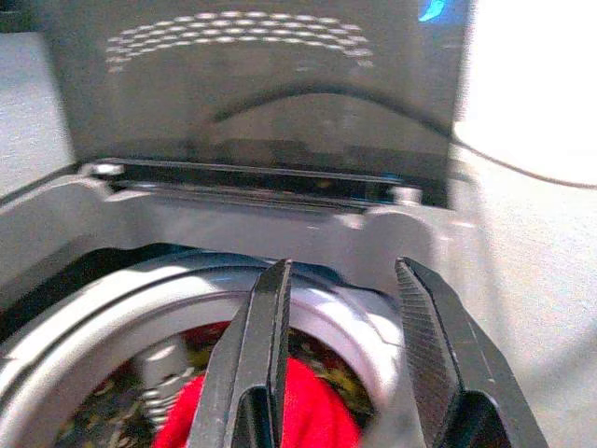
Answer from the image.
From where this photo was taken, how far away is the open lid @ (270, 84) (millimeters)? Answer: 375mm
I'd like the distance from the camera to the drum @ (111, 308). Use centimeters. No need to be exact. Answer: 47cm
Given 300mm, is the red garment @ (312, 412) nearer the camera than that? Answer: no
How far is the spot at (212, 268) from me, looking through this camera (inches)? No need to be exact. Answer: 19in
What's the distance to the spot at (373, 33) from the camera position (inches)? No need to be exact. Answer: 13in
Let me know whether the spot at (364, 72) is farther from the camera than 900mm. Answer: no
